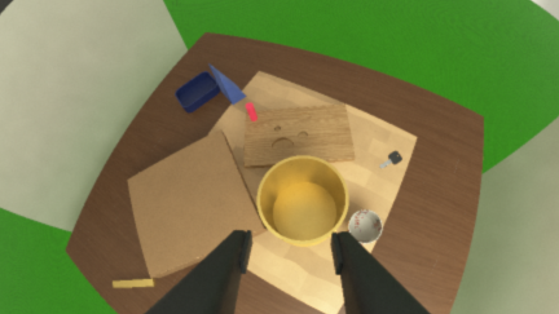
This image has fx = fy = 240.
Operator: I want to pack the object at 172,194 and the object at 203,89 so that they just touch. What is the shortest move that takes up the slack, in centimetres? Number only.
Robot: 10
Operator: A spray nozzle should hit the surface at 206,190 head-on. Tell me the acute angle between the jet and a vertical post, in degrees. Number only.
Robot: 0
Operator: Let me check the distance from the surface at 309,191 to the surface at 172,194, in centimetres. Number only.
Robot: 22
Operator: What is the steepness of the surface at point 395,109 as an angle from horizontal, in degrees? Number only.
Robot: 0
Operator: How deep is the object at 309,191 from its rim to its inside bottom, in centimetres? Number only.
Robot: 9
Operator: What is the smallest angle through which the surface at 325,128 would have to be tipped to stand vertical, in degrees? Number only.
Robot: 90
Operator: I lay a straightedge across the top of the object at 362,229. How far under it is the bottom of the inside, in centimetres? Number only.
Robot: 3
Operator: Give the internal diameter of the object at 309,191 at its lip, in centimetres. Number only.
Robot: 10
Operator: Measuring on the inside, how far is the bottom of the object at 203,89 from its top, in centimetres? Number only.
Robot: 2
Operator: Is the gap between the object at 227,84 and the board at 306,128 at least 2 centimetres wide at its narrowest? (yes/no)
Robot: yes
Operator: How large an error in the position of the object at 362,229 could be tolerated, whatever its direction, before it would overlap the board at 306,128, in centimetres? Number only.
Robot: 9
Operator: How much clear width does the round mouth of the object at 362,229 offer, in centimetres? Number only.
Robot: 5
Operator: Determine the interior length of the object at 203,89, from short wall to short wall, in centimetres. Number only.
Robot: 8
